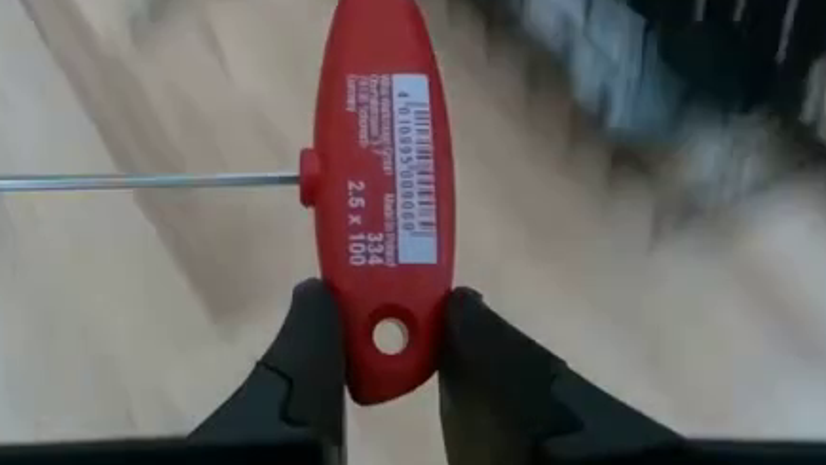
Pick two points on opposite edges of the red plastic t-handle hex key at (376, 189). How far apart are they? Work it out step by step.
Real size ≈ 2.5 cm
Edge pixels: (301, 196), (454, 183)
Size in the image = √((454 − 301)² + (196 − 183)²) = 154 px
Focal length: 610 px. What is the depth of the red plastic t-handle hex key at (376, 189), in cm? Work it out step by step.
Distance = focal length × real size ÷ size in the image = 610 × 2.5 ÷ 154 = 9.9 cm
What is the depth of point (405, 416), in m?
0.197
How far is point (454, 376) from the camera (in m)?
0.088
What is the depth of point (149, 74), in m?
0.229
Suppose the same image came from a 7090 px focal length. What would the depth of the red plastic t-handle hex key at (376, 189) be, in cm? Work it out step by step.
Distance = focal length × real size ÷ size in the image = 7090 × 2.5 ÷ 154 = 115.1 cm
